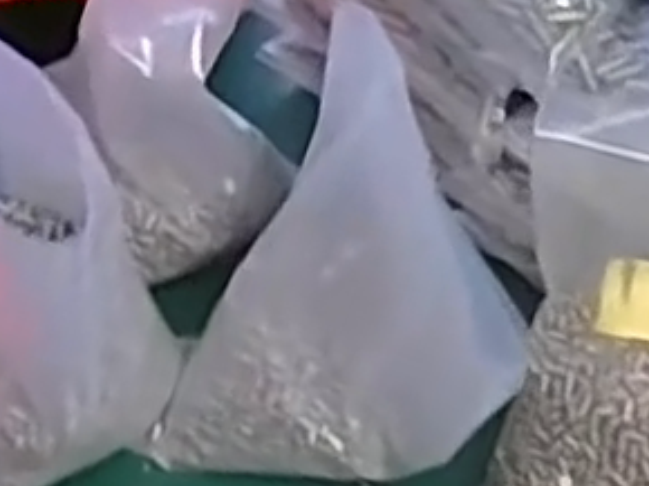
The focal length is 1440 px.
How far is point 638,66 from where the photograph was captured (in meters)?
0.663

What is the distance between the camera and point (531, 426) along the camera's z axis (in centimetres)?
62.5

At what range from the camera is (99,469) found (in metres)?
0.685

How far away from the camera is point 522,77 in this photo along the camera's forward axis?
67.2 cm

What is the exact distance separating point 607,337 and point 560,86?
12.1 centimetres

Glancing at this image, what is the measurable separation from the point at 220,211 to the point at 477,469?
180 mm

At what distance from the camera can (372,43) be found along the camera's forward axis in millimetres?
594

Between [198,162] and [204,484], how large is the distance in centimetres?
15.6

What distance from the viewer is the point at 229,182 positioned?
0.717 metres

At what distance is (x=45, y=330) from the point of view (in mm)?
616

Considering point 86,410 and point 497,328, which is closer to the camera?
point 497,328

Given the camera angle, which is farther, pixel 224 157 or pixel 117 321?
pixel 224 157

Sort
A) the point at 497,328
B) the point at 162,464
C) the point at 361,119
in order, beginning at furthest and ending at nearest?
the point at 162,464, the point at 361,119, the point at 497,328

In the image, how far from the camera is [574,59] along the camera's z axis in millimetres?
661

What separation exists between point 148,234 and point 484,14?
197mm

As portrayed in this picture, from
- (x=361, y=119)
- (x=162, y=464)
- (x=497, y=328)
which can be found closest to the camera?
(x=497, y=328)

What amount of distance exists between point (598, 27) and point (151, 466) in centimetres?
29.7

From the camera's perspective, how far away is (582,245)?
63.5cm

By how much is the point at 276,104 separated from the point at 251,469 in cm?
28.2

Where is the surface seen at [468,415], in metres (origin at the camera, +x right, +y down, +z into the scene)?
(0.058, 0.069, 0.575)

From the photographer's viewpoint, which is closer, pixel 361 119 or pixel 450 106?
pixel 361 119

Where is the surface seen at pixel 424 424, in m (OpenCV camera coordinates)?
(0.043, 0.078, 0.617)

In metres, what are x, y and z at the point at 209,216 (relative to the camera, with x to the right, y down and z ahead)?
(-0.057, -0.013, 0.720)
